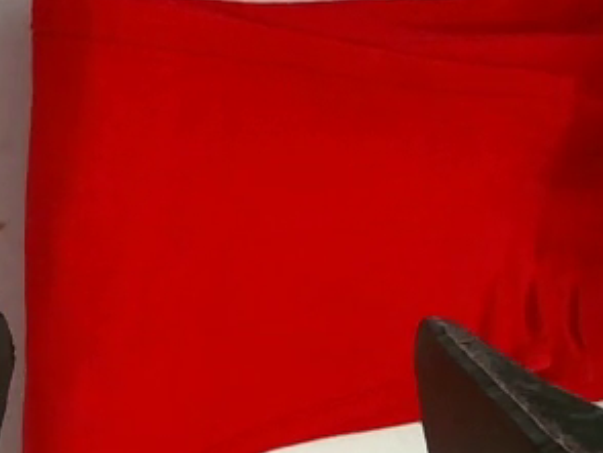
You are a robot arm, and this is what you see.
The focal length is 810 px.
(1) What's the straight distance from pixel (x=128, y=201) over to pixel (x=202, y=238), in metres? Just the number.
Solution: 0.041
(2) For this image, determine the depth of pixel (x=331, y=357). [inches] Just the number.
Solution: 15.6
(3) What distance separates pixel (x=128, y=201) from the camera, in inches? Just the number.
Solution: 11.7
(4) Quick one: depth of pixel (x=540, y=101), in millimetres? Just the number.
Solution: 472
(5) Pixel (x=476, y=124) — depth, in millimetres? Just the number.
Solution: 440
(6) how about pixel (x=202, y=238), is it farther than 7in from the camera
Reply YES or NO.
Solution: YES.
